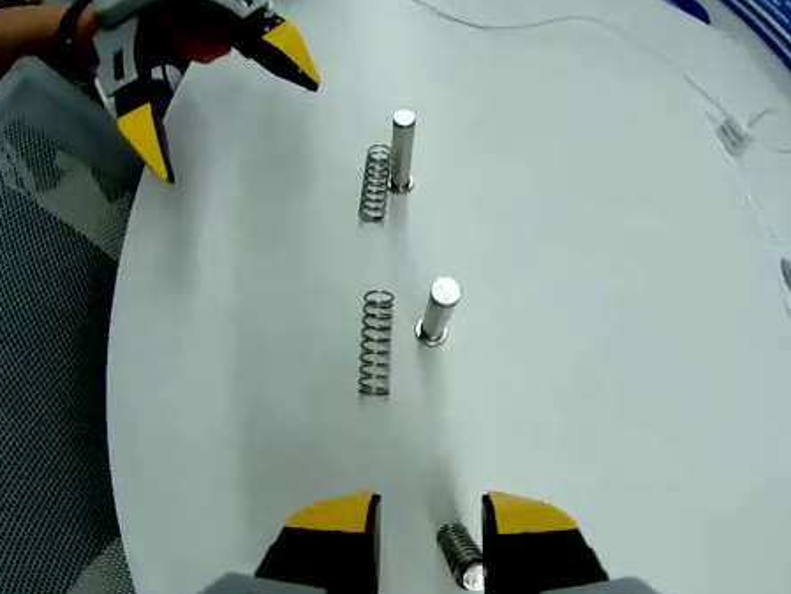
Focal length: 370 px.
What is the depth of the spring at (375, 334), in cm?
19.6
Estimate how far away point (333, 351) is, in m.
0.186
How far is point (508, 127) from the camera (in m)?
0.246
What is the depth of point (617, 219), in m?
0.232
